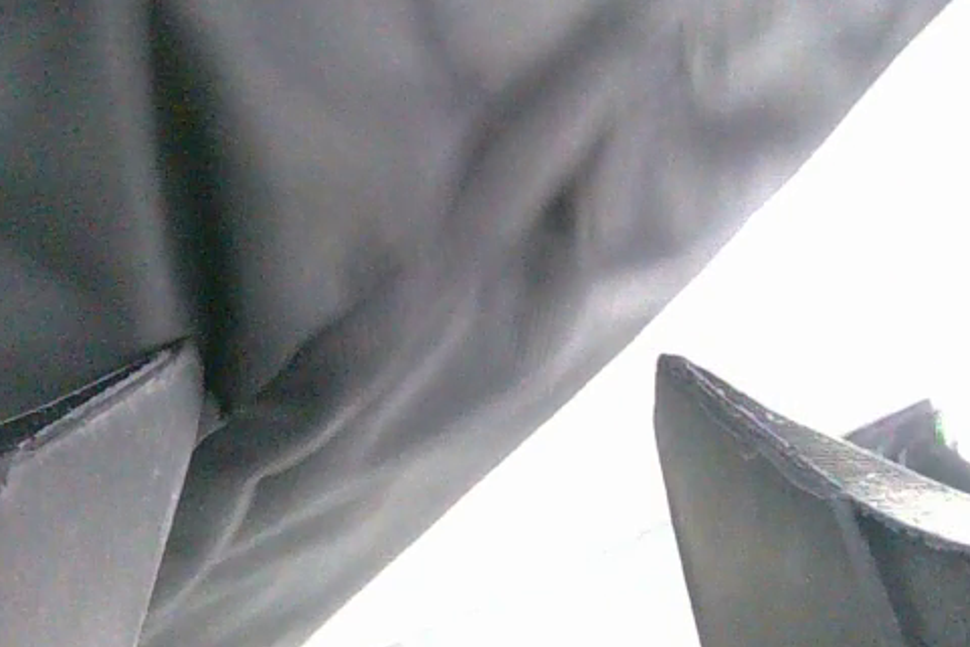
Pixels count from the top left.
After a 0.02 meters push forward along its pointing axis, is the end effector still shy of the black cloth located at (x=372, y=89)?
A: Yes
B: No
A
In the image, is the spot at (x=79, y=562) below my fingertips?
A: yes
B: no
A
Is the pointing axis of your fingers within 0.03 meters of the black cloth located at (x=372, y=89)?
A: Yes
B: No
B
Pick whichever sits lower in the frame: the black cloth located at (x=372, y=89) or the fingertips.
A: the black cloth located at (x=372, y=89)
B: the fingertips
B
